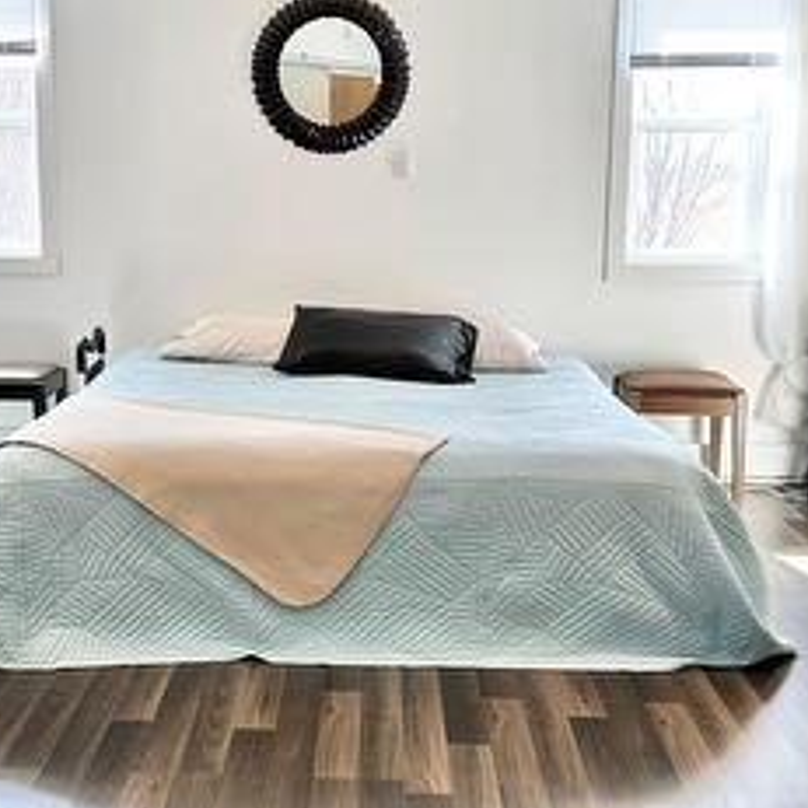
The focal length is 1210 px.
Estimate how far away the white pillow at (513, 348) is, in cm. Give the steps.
Edges: (475, 358), (543, 358)
Real size ≈ 26.5 cm
Apparent size = 543 − 475 = 68 px
Distance = focal length × real size / apparent size = 1210 × 26.5 / 68 = 471.5 cm
